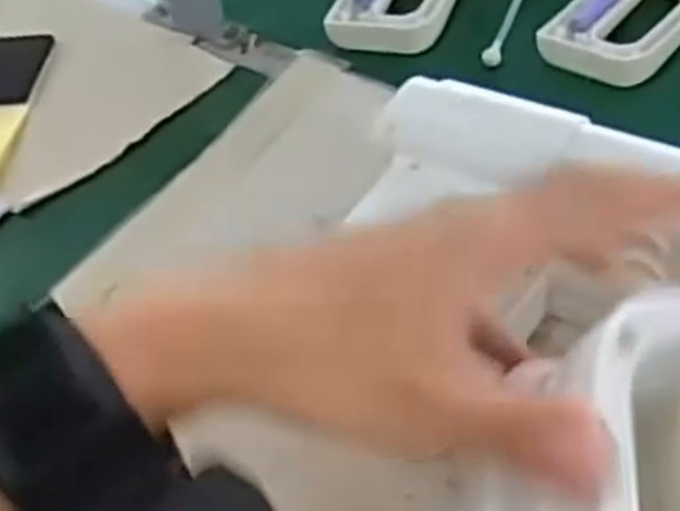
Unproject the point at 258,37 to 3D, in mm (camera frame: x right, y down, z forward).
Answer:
(-66, -179, 806)

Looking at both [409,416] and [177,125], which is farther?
[177,125]

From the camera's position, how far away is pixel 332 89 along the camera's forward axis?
0.724 m

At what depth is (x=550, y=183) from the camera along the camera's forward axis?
29.4cm

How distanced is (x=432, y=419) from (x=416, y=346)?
1.9 centimetres

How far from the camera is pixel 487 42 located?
76.0 cm

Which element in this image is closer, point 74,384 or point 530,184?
point 74,384

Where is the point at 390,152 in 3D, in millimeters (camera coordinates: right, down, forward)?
(28, -57, 537)

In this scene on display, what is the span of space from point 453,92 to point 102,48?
1.252 ft

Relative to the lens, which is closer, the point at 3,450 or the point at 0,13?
the point at 3,450

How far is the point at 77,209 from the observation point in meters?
0.701

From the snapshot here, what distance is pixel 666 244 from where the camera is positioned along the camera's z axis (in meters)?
0.476

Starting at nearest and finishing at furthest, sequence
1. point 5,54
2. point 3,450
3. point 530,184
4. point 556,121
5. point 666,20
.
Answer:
point 3,450 < point 530,184 < point 556,121 < point 666,20 < point 5,54

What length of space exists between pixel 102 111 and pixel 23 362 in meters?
0.533

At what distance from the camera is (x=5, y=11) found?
0.865 metres

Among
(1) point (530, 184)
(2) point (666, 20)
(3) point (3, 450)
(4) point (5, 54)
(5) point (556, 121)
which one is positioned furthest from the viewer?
(4) point (5, 54)

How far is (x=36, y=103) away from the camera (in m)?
0.775

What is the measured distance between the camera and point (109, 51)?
804 mm

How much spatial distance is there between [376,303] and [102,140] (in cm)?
52.0

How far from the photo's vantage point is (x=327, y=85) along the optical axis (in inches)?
28.75

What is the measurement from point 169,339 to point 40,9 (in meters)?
0.678

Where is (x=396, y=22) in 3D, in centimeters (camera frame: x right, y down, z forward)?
(4.5, -18.5, 76.9)

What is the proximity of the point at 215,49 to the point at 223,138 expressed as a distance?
0.403 feet
